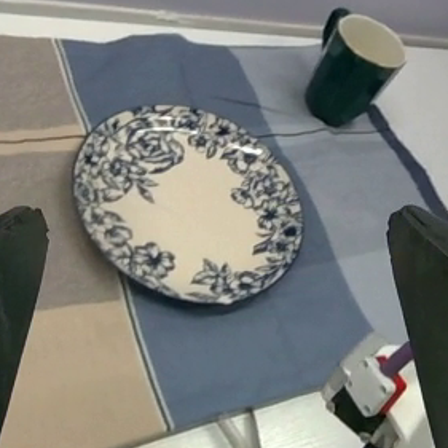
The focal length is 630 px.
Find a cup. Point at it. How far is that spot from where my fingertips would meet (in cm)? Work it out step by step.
Where the fingertips would meet: at (217, 214), depth ≈ 14.9 cm
Cup: at (362, 53), depth ≈ 67.9 cm
Forward = object depth - fingertip depth = 67.9 - 14.9 = 53.0 cm
Right of the fingertips ≈ 13.7 cm
Down from the fingertips ≈ -11.7 cm
Distance = sqrt(forward^2 + right^2 + down^2) = sqrt(53.0^2 + 13.7^2 + (-11.7)^2) = 56.0 cm
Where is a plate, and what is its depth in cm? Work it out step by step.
Position in the image: (190, 204)
Edge pixels: (80, 149), (294, 256)
Apparent span = sqrt((294 - 80)^2 + (256 - 149)^2) = 239 px
Actual span ≈ 21.2 cm
Depth = focal length * actual span / apparent span = 630 * 21.2 / 239 = 55.9 cm
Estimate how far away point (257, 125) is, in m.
0.673
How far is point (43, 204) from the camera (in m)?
0.511
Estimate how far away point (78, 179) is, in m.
0.527
